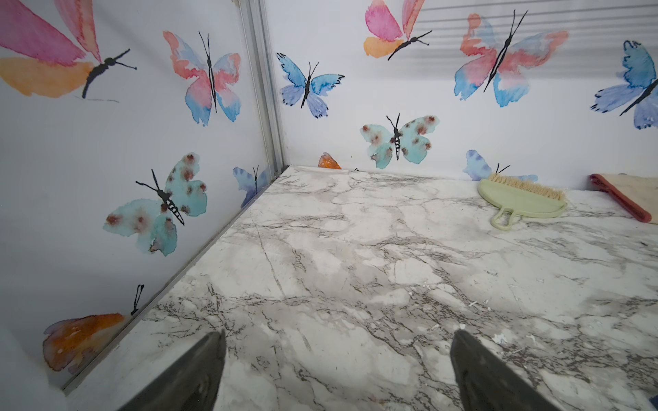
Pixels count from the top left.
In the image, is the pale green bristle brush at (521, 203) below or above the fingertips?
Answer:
Above.
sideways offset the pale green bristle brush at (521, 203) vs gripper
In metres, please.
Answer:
Right: 0.299 m.
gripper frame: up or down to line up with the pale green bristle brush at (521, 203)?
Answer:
Down.
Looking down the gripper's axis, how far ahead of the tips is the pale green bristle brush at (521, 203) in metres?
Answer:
Approximately 0.266 m.
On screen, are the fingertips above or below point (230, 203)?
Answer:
Below.
